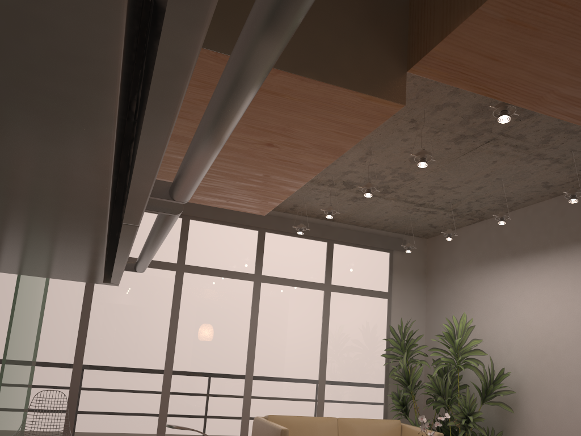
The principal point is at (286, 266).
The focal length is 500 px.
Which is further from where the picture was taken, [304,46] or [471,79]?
[471,79]

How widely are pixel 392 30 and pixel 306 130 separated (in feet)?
2.08

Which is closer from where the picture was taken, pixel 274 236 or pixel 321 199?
pixel 321 199

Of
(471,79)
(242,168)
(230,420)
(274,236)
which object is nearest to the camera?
(471,79)

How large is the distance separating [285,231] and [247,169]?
11.7ft

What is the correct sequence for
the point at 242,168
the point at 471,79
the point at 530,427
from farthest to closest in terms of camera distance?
the point at 530,427, the point at 242,168, the point at 471,79

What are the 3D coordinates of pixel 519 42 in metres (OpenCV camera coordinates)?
(0.98, -0.95, 2.12)

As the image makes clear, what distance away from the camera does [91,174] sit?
0.39m

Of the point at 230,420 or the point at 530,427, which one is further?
the point at 230,420

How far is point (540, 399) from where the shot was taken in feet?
17.6

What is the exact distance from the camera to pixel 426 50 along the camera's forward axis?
7.37 feet

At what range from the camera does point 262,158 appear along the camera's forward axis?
10.2 feet

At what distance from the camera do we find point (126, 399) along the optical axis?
19.2 ft

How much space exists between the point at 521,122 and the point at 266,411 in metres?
4.40

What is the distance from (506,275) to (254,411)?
353 centimetres

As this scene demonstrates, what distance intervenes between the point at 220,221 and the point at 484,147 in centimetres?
339

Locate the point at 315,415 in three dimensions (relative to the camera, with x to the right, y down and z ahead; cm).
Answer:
(38, 197, 663)

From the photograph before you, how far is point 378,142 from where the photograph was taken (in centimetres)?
452

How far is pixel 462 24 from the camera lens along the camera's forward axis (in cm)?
204

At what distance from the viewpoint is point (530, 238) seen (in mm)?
5789

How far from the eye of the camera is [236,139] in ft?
9.40

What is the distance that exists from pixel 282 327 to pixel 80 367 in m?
2.50

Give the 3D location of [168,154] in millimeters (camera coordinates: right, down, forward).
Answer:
(-746, -707, 3165)
